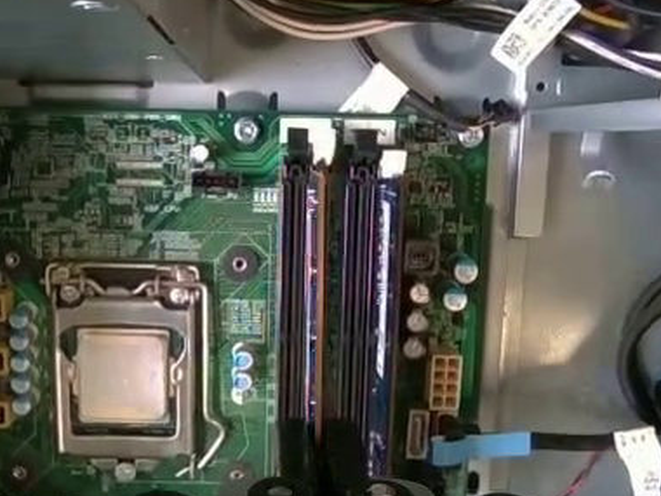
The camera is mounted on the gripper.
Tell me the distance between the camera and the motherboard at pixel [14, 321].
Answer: approximately 22.0cm
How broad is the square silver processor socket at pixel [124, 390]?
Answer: approximately 3.0cm
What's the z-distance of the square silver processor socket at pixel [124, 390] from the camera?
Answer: approximately 22.7cm
